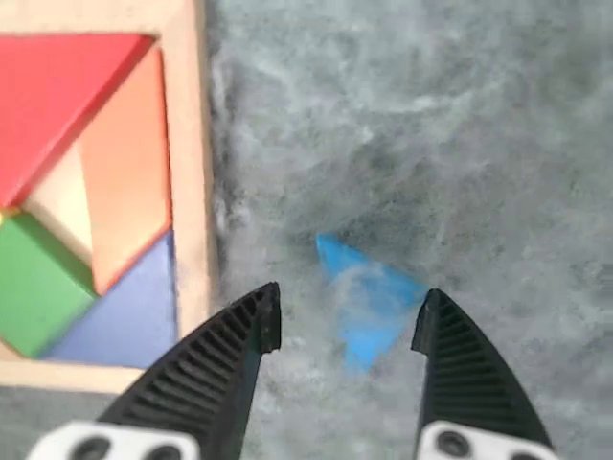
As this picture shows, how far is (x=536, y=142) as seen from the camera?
4.78 inches

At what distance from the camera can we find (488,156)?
123 mm

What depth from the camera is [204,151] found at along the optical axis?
0.124 m

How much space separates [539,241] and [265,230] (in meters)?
0.082

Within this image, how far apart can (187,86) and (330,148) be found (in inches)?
1.69

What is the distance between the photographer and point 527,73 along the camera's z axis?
0.117 m

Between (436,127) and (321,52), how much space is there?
3.8 cm

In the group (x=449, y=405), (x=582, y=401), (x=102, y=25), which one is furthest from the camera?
(x=582, y=401)

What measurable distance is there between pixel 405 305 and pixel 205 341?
0.197 ft

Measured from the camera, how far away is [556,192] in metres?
0.125

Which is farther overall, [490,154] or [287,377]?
[287,377]

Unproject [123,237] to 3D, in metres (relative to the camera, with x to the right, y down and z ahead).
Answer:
(-0.058, 0.002, 0.130)

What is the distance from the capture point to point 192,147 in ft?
0.401

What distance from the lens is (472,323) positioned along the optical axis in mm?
109

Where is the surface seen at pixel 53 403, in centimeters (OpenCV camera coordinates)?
(-9.7, 6.4, 15.9)

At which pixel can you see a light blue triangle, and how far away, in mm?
(369, 294), 130 mm

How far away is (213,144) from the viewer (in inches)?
4.99
